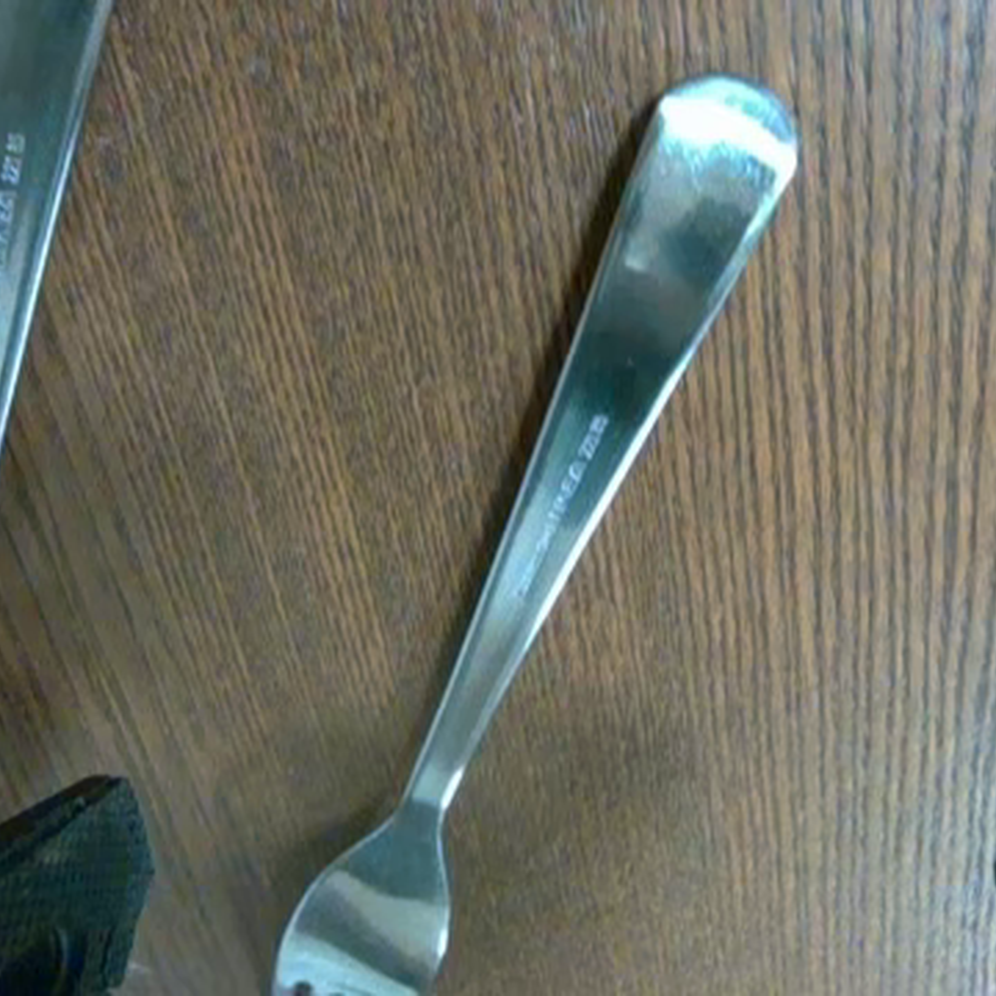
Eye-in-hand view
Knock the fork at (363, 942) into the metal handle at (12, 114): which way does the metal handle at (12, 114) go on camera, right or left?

left

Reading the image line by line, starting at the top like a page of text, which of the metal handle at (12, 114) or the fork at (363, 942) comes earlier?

the metal handle

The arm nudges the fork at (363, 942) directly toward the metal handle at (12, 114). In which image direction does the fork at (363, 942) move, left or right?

left

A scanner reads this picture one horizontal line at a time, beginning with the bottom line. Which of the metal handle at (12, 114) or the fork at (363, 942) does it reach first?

the fork

